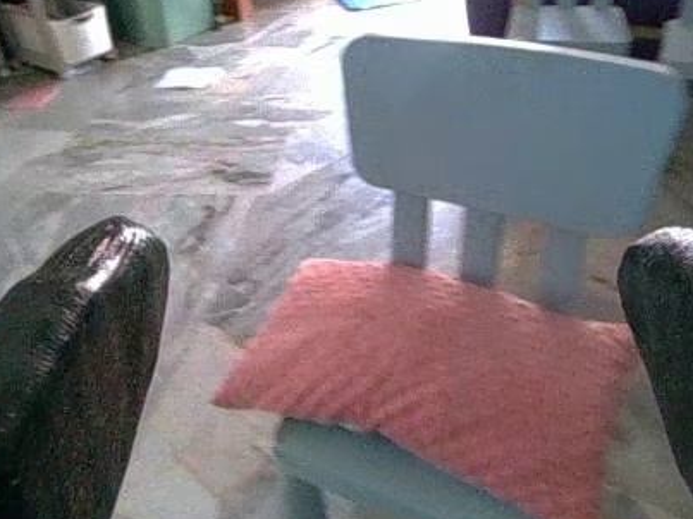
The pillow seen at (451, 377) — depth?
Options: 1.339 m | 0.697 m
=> 0.697 m
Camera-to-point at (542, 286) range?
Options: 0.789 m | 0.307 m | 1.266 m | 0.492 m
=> 0.789 m
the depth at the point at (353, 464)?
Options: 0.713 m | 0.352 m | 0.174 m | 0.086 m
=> 0.713 m
